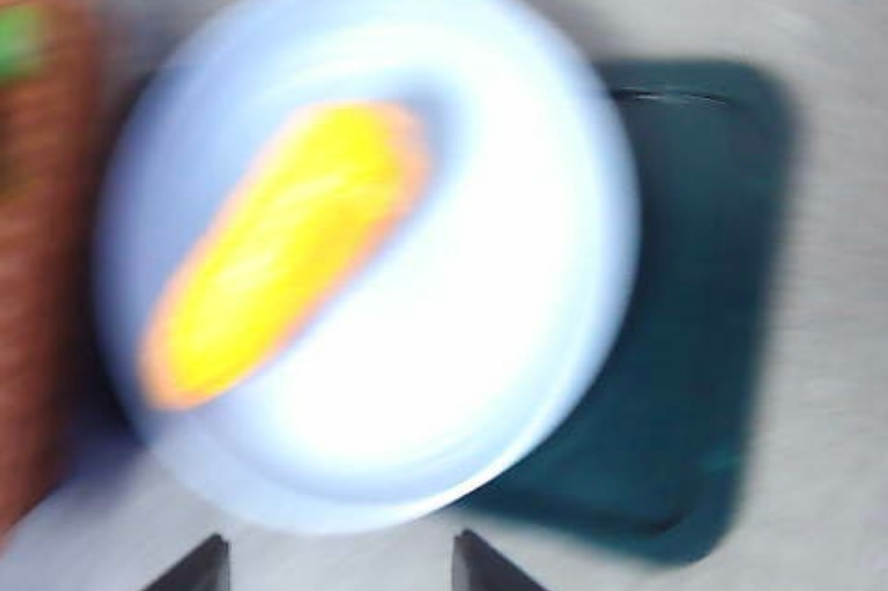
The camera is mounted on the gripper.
the corn, width
[inches] Answer in JSON.
=> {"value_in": 1.8}
In this picture, how far from the camera is the corn? [inches] Answer in JSON.
=> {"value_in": 11.1}
Quick question, how long is the corn? [inches] Answer in JSON.
=> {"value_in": 5.5}
What is the depth value of the plate? [inches] Answer in JSON.
=> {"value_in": 11.0}
